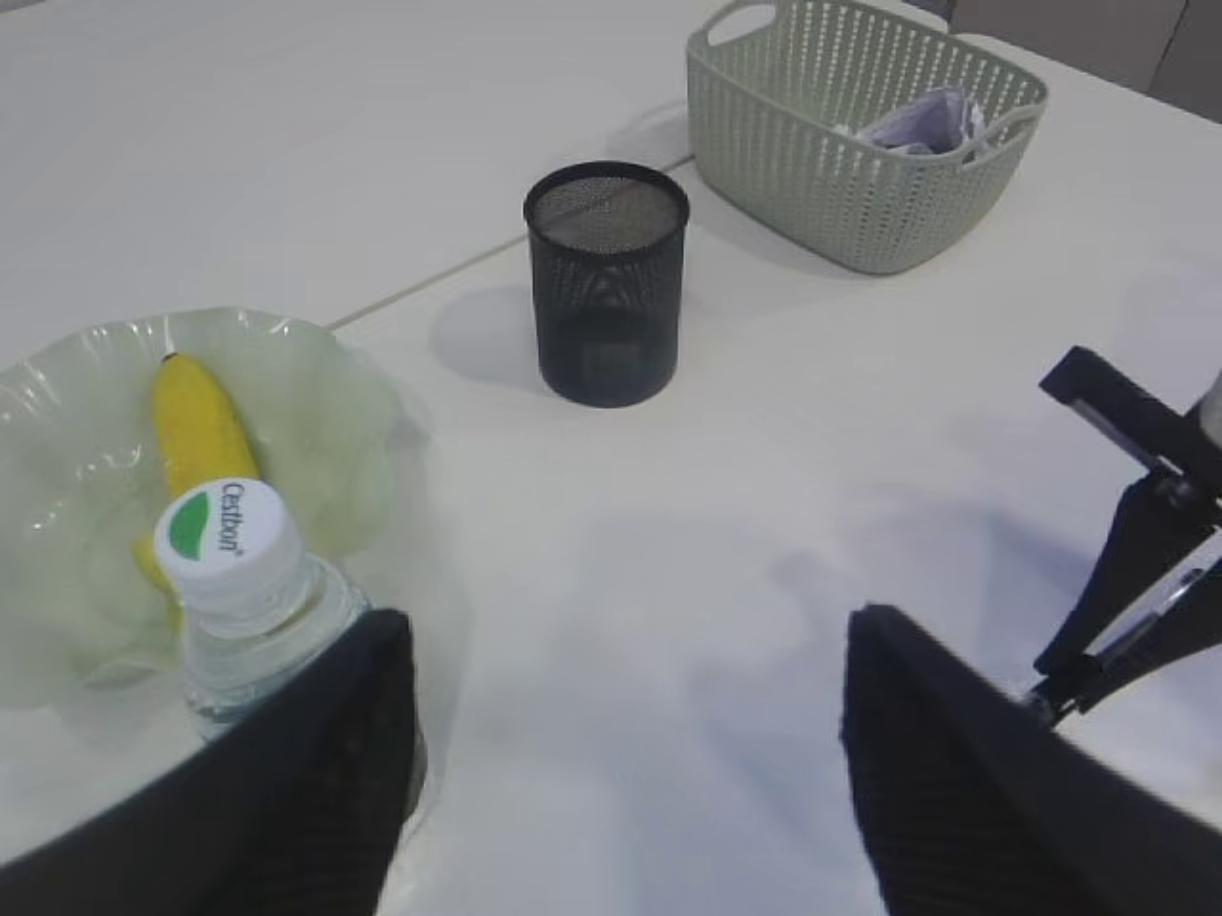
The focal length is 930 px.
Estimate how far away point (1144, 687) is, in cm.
40.0
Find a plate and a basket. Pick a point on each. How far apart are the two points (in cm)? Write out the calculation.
Plate: pixel (363, 392), depth ≈ 45.0 cm
Basket: pixel (821, 182), depth ≈ 57.0 cm
Difference across the image ≈ 27.9 cm
Depth difference = 57.0 - 45.0 = 12.0 cm
Distance = sqrt(difference across the image^2 + depth difference^2) = sqrt(27.9^2 + 12.0^2) = 30.4 cm
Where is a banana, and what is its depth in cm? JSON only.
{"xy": [197, 430], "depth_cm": 44.2}
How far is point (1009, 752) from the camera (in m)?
0.08
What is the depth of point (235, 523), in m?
0.23
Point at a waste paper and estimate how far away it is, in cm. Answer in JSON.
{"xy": [927, 121], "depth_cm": 60.3}
